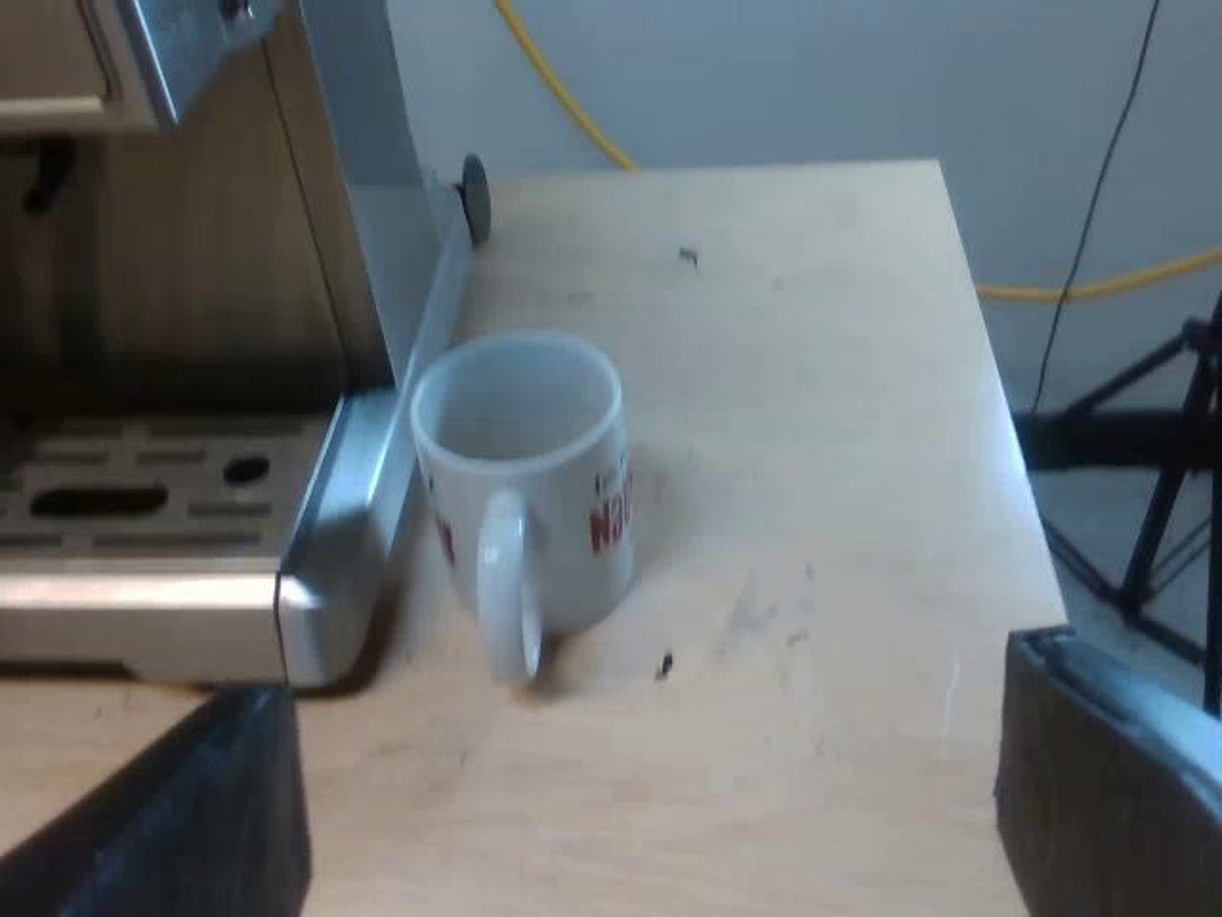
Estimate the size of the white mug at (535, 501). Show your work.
True size ≈ 12.5 cm
Edges: (501, 335), (563, 632)
Apparent size = √((563 − 501)² + (632 − 335)²) = 303 px
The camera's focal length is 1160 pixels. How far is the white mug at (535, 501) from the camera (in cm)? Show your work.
Distance from the camera = focal length × true size ÷ apparent size = 1160 × 12.5 ÷ 303 = 47.9 cm
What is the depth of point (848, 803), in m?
0.424
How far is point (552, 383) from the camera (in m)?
0.484
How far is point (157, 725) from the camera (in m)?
0.464
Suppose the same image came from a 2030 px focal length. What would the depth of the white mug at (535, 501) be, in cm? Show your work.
Distance from the camera = focal length × true size ÷ apparent size = 2030 × 12.5 ÷ 303 = 83.7 cm
